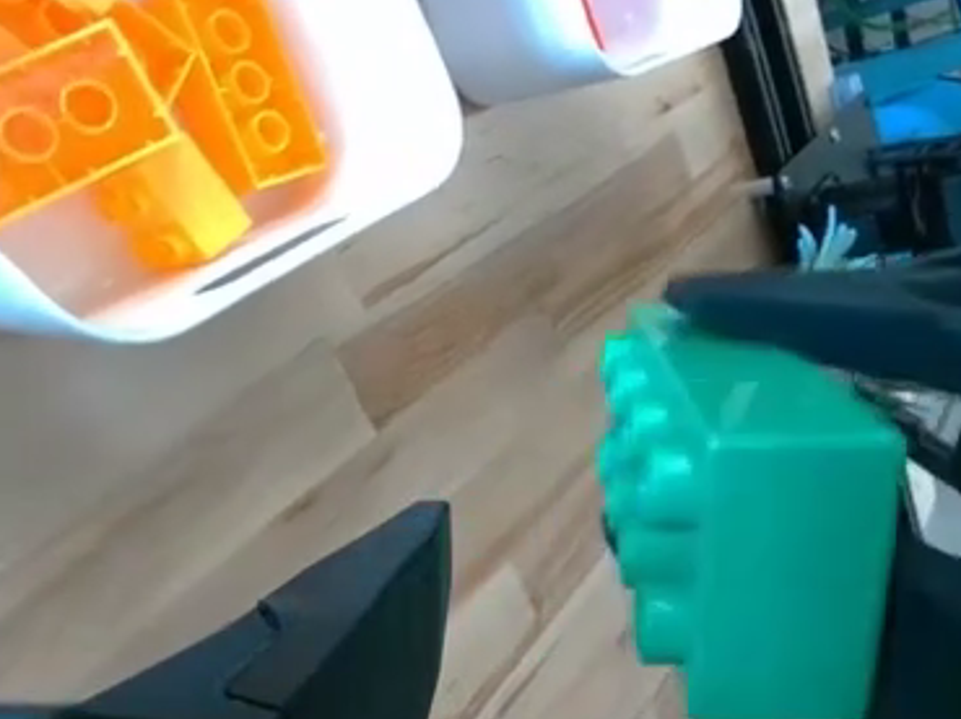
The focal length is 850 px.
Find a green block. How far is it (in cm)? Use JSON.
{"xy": [751, 458], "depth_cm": 8.0}
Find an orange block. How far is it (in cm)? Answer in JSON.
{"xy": [29, 131], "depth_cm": 21.2}
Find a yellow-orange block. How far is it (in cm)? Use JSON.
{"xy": [167, 198], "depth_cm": 24.0}
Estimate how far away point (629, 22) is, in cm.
43.9
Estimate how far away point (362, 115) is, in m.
0.275
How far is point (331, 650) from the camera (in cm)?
6.6
